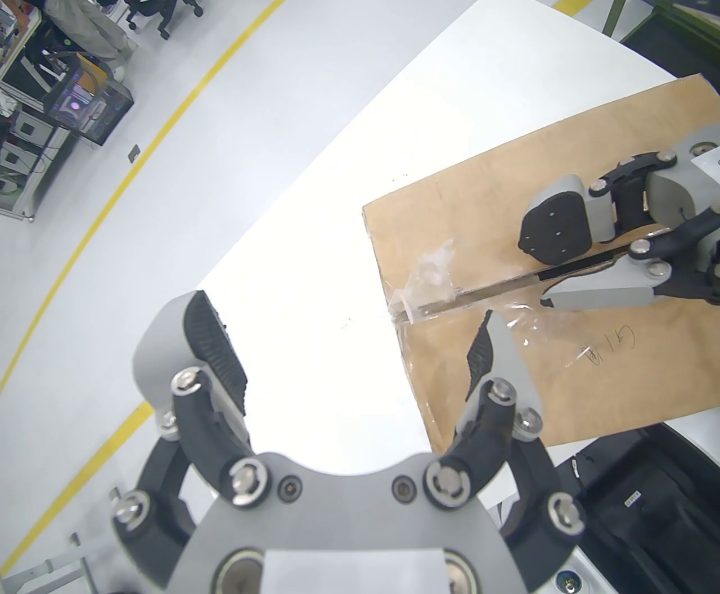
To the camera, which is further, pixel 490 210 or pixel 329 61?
pixel 329 61

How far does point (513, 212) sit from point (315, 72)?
1570 millimetres

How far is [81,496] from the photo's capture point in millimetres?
1576

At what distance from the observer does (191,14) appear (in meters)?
1.810

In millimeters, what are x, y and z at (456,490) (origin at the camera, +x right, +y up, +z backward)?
(23, -42, -57)

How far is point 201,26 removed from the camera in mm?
1734

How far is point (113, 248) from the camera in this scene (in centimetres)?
173.5

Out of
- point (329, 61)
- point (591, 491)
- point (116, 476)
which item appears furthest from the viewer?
point (116, 476)

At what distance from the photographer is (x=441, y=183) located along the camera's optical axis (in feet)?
0.785

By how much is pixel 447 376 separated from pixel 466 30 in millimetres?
575

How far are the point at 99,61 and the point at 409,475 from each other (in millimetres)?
3348

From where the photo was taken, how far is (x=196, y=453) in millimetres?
68

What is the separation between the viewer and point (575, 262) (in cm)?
19.6

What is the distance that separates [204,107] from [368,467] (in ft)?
6.812

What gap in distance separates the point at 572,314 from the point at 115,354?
217.1 centimetres

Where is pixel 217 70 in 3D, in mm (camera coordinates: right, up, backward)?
(-831, 1435, -1587)

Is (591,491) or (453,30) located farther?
(591,491)

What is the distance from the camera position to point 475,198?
226 mm

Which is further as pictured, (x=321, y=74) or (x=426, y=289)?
(x=321, y=74)

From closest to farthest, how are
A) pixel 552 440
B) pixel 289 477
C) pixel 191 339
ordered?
pixel 289 477 < pixel 191 339 < pixel 552 440

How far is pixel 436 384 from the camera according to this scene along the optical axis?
0.689ft

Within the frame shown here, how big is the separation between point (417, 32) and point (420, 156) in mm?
1222

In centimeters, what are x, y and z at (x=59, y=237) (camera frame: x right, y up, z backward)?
(-242.1, 51.4, -205.4)
